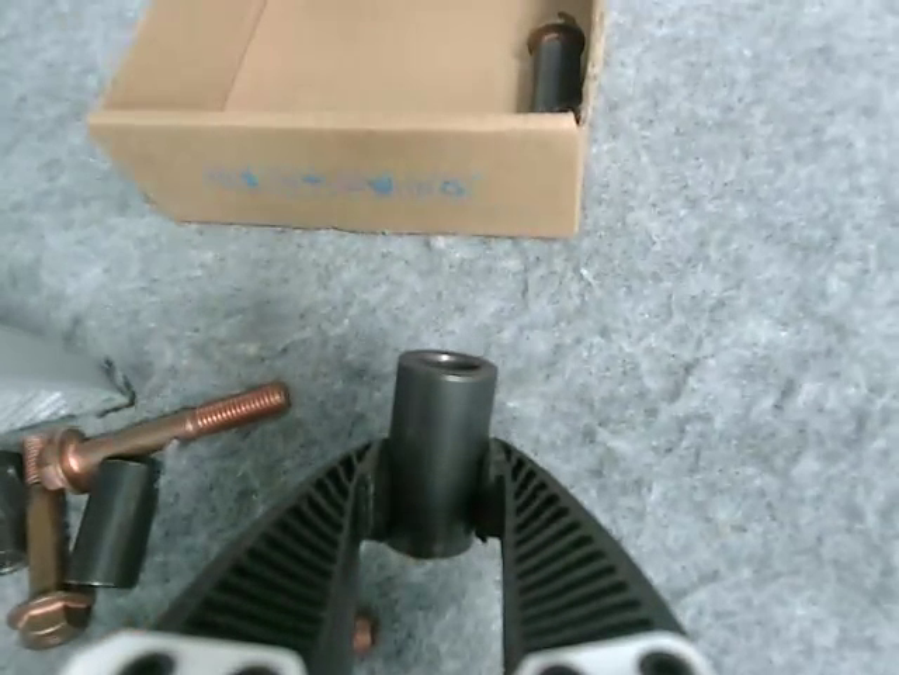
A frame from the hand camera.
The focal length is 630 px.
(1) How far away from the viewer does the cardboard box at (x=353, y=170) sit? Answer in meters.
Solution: ~0.193 meters.
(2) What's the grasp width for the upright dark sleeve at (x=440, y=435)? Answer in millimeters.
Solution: ~19 millimeters.
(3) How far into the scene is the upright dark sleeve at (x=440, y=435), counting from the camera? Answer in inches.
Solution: ~4.7 inches.
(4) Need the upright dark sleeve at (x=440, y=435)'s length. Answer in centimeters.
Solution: ~4.1 centimeters.
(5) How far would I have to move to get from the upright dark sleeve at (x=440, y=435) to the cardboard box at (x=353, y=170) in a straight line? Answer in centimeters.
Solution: ~10.6 centimeters.
